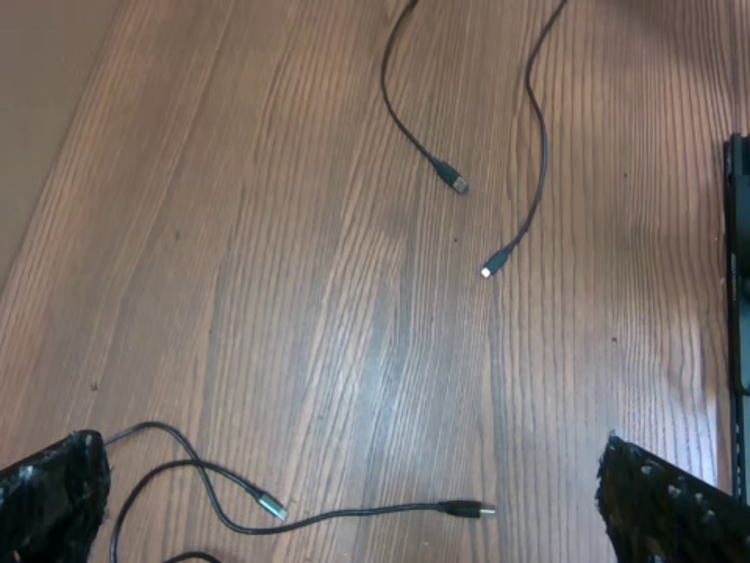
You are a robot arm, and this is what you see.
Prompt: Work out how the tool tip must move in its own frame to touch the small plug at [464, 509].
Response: right: 8.9 cm, down: 29.3 cm and forward: 23.3 cm

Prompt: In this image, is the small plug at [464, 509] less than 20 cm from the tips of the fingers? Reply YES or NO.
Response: NO

